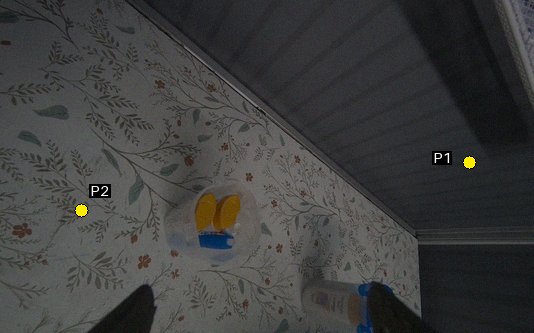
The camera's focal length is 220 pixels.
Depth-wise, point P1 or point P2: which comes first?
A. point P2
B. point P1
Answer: A
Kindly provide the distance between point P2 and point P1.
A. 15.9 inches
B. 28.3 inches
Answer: B
